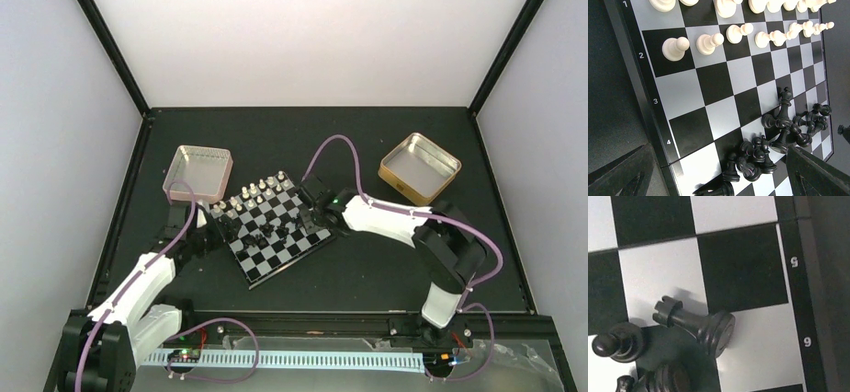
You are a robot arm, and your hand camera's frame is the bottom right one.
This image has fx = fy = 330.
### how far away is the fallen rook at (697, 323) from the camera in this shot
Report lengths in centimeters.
About 11.5 cm

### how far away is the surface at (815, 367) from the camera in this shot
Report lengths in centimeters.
About 12.1 cm

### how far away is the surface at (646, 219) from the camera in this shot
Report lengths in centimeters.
About 13.5 cm

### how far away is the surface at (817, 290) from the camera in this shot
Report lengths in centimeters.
About 12.5 cm

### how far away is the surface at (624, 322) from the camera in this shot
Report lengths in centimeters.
About 12.7 cm

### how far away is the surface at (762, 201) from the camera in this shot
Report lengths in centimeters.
About 13.1 cm

